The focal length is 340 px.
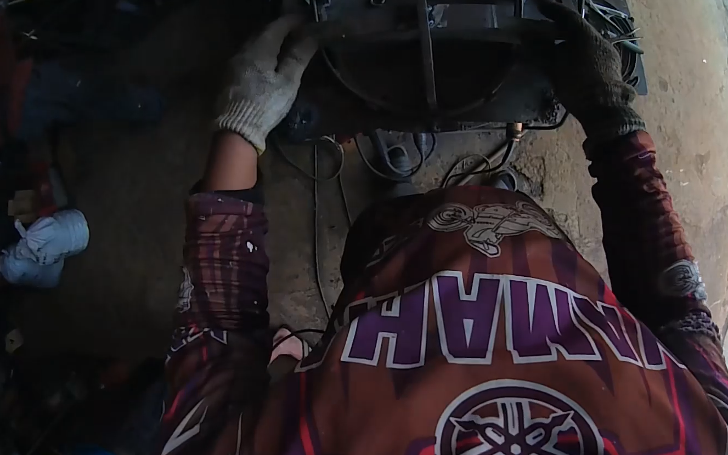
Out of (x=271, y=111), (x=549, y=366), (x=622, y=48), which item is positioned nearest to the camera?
(x=549, y=366)

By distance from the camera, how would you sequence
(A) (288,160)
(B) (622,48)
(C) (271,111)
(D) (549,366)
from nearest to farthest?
(D) (549,366) < (C) (271,111) < (B) (622,48) < (A) (288,160)

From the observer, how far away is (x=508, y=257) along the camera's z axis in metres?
0.232

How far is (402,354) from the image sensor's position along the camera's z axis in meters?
0.202

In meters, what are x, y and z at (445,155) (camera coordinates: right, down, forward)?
(0.294, -0.271, 1.207)

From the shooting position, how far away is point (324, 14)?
36.8cm

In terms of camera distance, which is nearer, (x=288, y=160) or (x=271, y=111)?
(x=271, y=111)

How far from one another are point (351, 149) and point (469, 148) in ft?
1.410

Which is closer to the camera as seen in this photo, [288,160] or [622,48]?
[622,48]

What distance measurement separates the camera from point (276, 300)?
58.55 inches

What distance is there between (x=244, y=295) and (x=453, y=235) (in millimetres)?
204

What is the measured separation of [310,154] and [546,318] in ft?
3.874

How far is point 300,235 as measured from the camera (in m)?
1.362

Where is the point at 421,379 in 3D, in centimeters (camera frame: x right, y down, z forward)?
(3.2, 8.6, 17.6)

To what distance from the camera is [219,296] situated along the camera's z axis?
290 mm

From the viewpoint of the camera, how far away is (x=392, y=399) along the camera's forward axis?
0.162 metres

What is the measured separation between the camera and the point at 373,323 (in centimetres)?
22.5

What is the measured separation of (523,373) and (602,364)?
0.055 m

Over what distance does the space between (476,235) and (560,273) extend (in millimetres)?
75

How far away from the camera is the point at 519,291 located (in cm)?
21.9

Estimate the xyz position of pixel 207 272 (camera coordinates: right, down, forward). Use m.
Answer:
(-0.146, 0.038, 0.289)

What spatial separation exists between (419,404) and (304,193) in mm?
1213
